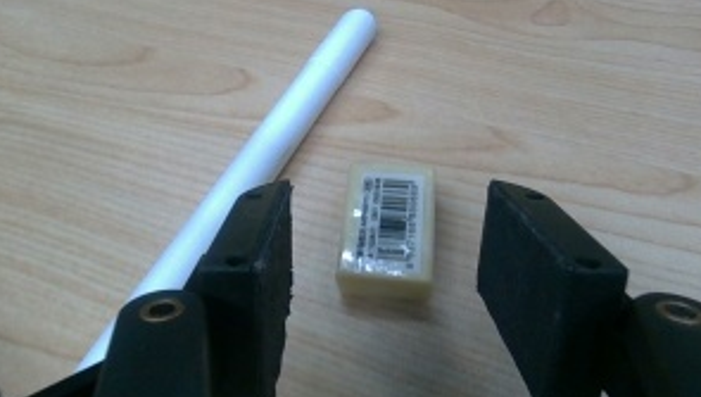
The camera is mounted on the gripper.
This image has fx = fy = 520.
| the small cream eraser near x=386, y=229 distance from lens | 125 mm |
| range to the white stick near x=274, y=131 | 146 mm |
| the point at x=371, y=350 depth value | 122 mm |
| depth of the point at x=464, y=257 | 133 mm |
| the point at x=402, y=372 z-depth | 119 mm |
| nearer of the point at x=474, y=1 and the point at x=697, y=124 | the point at x=697, y=124 |
